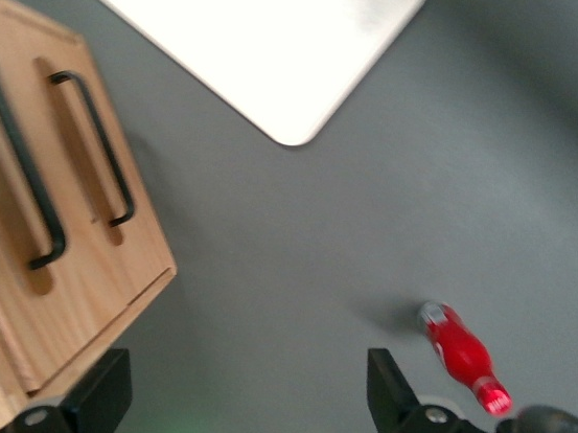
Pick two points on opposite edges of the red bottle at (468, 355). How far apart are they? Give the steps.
True size ≈ 5.2 cm
Edges: (448, 372), (482, 344)
Apparent size = sqrt((482 - 448)^2 + (372 - 344)^2) = 44 px
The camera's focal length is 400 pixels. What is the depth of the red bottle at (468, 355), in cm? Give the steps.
Depth = focal length * true size / apparent size = 400 * 5.2 / 44 = 47.3 cm
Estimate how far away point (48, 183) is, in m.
0.349
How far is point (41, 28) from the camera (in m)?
0.429
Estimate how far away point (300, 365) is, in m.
0.596
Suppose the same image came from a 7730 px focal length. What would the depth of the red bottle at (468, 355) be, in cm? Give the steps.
Depth = focal length * true size / apparent size = 7730 * 5.2 / 44 = 913.5 cm
